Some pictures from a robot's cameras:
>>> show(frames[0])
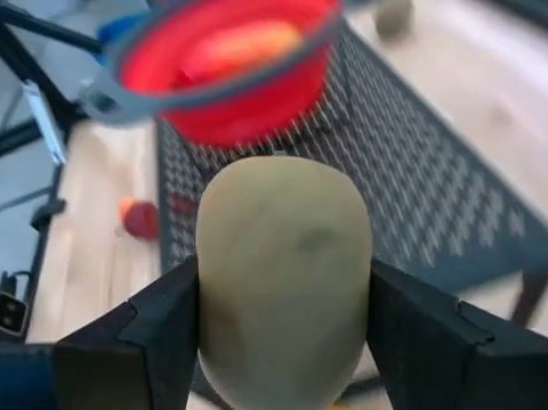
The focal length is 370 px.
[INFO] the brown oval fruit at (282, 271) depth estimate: 8.4 cm
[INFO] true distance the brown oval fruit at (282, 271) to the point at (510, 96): 46.6 cm
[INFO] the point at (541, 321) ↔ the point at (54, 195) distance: 63.5 cm
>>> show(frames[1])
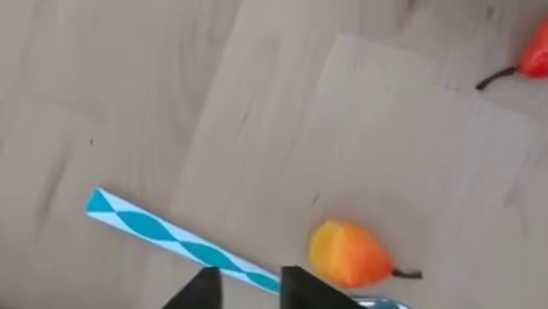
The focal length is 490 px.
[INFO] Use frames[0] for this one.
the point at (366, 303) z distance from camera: 9.4 cm
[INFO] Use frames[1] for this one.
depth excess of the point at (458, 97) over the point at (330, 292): 13.6 cm
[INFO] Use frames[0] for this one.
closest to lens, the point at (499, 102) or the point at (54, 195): The point at (499, 102)
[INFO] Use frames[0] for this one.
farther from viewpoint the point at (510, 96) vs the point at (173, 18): The point at (510, 96)
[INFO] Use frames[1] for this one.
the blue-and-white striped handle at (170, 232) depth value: 23.0 cm
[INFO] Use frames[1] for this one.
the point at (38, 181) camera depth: 24.6 cm
